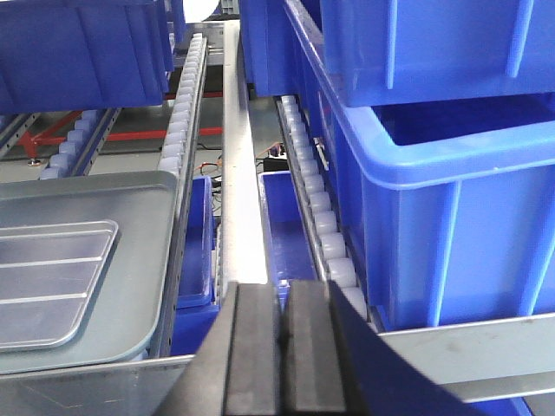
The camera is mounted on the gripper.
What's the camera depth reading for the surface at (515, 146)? 222 mm
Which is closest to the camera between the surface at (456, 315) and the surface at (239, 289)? the surface at (239, 289)
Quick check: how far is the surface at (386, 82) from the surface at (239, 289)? 204 mm
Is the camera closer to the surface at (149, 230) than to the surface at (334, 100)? no
